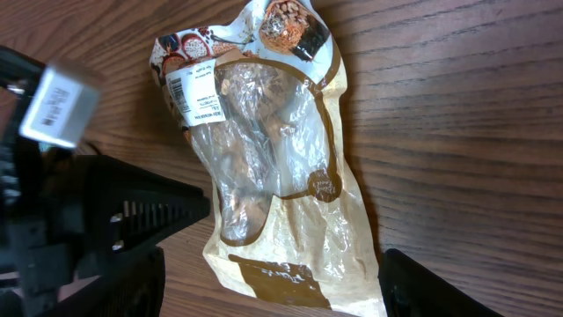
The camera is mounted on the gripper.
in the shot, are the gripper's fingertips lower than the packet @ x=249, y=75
Yes.

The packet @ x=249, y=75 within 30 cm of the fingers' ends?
Yes.

